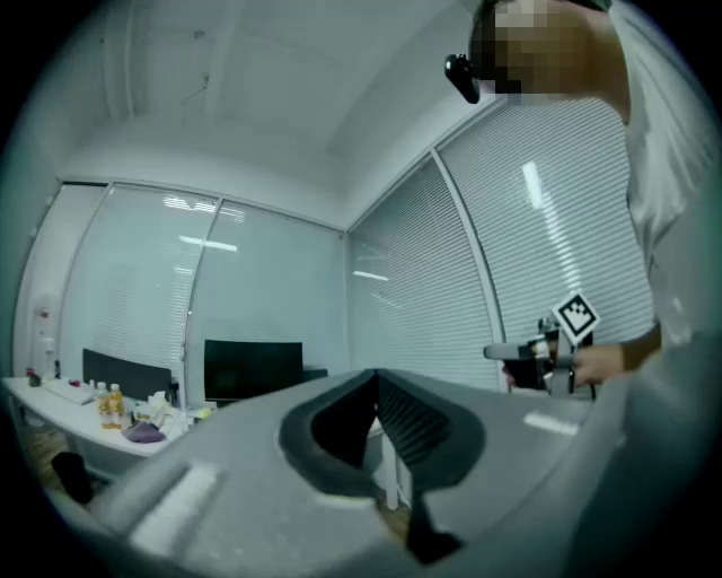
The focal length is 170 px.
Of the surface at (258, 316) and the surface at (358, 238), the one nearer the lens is the surface at (258, 316).
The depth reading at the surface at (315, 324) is 4.6 ft.
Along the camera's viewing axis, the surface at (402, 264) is 3.7 ft out.
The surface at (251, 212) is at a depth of 4.2 ft.
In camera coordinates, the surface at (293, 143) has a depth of 5.5 ft.
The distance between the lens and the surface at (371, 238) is 4.7 ft.
